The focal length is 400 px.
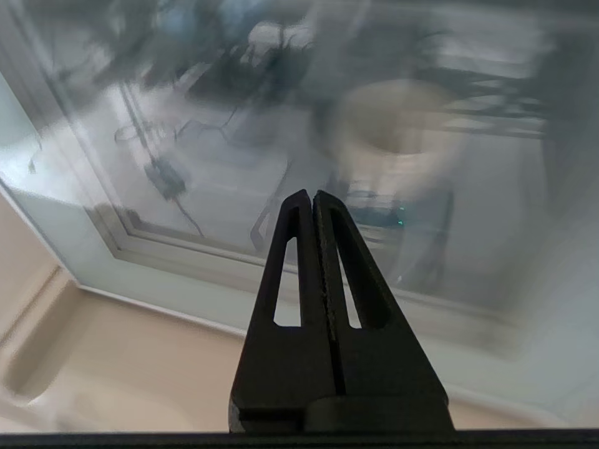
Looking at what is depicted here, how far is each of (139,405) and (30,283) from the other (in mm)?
142

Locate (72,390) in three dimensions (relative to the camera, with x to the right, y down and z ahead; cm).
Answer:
(-17.4, 12.7, 29.8)

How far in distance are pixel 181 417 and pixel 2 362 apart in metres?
0.14

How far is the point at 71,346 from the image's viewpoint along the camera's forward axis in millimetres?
320

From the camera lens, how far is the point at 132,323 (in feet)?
1.09

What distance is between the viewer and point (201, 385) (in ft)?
0.98

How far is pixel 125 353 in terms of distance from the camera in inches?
12.46

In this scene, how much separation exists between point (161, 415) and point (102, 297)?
12.2cm

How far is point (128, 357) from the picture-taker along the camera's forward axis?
314 millimetres

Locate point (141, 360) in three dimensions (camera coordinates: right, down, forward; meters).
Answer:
(-0.125, 0.107, 0.313)

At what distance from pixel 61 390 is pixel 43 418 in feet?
0.07

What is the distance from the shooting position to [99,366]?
0.31m

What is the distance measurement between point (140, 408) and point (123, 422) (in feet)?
0.05

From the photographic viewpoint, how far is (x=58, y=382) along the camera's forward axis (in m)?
0.30

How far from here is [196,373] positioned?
30.5 cm

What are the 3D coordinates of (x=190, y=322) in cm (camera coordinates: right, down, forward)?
(-9.1, 8.1, 33.2)

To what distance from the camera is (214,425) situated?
28.1 centimetres
